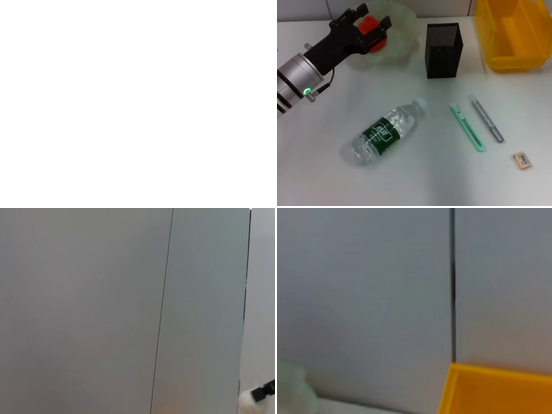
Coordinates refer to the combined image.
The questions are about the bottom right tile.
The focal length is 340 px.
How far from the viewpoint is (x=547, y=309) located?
325mm

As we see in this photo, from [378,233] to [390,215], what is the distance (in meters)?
0.024

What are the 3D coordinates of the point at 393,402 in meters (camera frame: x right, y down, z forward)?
(-0.029, 0.127, 0.479)

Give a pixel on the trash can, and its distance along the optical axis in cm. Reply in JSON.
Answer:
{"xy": [511, 402], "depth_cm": 37.9}

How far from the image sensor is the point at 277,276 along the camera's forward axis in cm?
41.8

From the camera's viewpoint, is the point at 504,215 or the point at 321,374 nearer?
the point at 504,215

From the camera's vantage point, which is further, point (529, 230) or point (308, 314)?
point (308, 314)

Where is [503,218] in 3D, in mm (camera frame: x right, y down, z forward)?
(76, -79, 288)

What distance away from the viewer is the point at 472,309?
0.350m

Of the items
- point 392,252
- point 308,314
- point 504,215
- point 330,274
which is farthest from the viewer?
point 308,314

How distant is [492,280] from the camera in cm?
32.4

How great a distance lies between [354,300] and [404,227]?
11.7cm

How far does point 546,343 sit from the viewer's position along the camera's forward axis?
0.349 m

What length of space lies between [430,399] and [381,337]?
0.107 meters

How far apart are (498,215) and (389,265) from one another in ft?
0.428

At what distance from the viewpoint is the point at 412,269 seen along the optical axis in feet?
1.161

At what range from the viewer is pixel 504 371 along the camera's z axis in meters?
0.369

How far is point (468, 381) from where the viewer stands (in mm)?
380

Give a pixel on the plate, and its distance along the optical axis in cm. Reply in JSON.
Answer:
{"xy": [279, 391], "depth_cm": 48.3}
